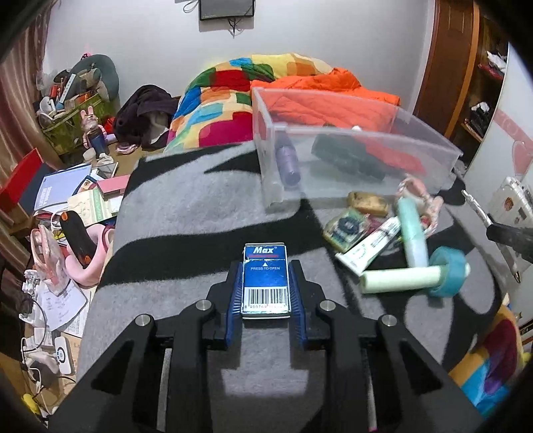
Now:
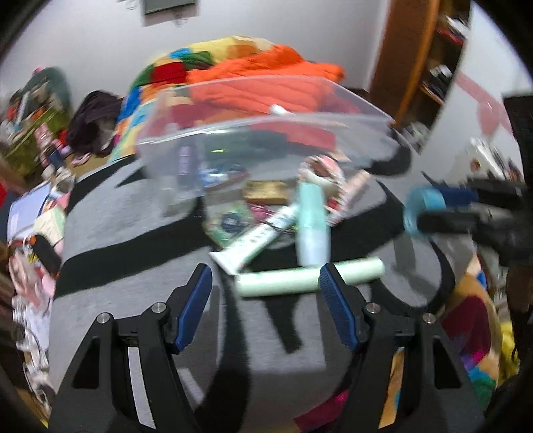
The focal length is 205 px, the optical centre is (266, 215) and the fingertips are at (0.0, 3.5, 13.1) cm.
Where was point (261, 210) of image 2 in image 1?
[370, 219]
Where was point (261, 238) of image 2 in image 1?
[379, 243]
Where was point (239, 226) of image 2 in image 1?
[357, 231]
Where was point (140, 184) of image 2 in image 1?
[234, 174]
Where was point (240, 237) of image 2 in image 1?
[360, 241]
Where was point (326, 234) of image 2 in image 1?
[425, 245]
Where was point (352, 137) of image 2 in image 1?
[426, 164]
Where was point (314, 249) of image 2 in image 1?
[418, 256]
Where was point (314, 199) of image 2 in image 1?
[413, 215]
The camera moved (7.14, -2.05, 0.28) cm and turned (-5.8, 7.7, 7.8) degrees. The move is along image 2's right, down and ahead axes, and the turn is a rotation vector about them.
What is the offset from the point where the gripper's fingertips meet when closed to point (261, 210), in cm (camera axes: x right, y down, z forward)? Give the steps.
In image 1: (370, 219)
Lens distortion: too large to triangulate
Depth ≈ 17.2 cm
Right of the camera = (x − centre x) × depth / focal length = (261 − 266) × 17.2 / 205 = -0.4 cm
Down from the camera = (y − centre y) × depth / focal length = (210 − 215) × 17.2 / 205 = -0.4 cm
From the fingertips = (right, down, depth) − fingertips = (-0.4, -0.4, 17.2) − (0.0, 3.5, 13.1) = (-0.4, -3.9, 4.1) cm
Is that point where the fingertips would close? no
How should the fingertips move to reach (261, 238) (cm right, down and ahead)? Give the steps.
In image 1: (379, 243)
Lens distortion: too large to triangulate
Depth ≈ 14.9 cm
Right of the camera = (x − centre x) × depth / focal length = (261 − 266) × 14.9 / 205 = -0.4 cm
Down from the camera = (y − centre y) × depth / focal length = (238 − 215) × 14.9 / 205 = 1.7 cm
From the fingertips = (right, down, depth) − fingertips = (-0.4, 1.7, 14.9) − (0.0, 3.5, 13.1) = (-0.4, -1.8, 1.8) cm
Is that point where the fingertips would close? no
